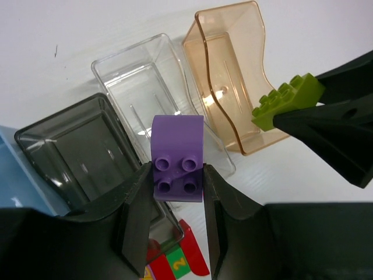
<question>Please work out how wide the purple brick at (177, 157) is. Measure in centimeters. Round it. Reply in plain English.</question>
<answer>It's about 3 cm across.</answer>
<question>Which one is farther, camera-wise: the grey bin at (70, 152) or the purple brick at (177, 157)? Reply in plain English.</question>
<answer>The grey bin is the farther one.</answer>
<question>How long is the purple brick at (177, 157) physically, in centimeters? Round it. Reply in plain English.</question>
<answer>Probably 5 cm.</answer>
